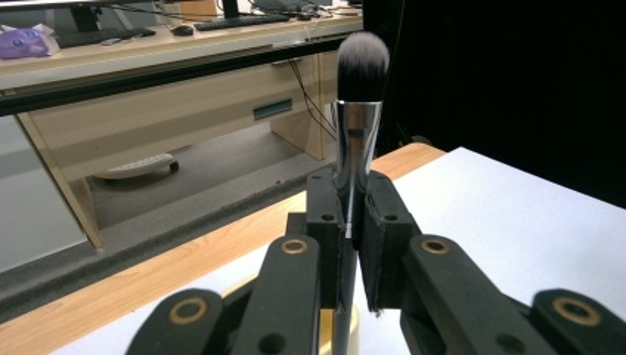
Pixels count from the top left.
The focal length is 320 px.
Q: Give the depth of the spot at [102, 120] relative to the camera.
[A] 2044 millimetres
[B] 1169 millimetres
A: [B] 1169 millimetres
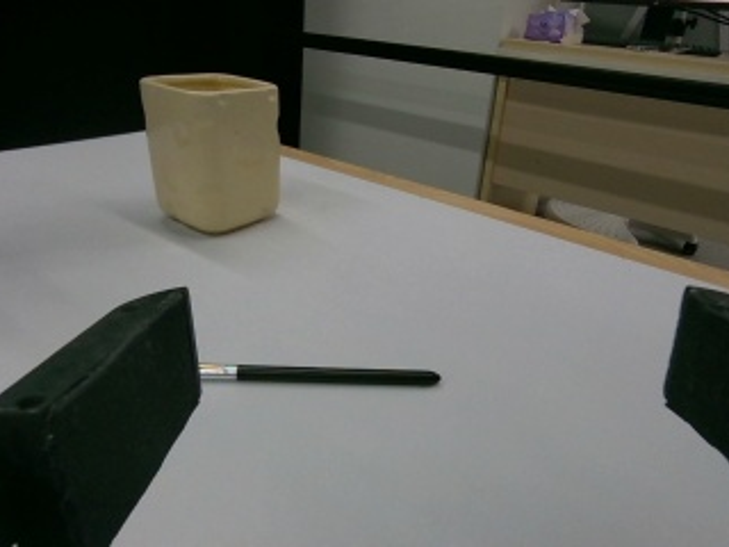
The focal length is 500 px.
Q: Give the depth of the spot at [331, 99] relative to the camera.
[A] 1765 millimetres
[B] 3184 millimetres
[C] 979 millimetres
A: [A] 1765 millimetres
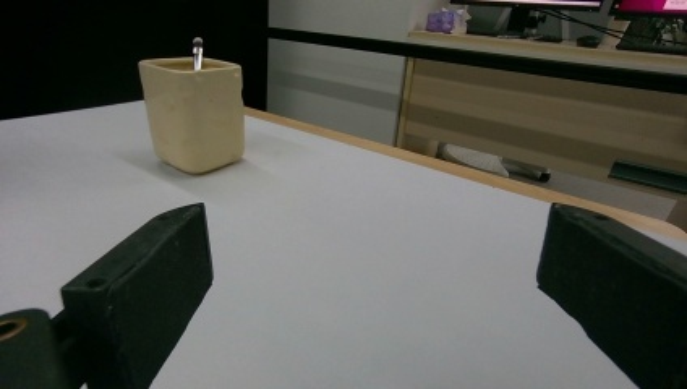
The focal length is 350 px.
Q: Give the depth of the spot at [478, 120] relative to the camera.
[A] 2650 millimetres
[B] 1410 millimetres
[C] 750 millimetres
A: [B] 1410 millimetres
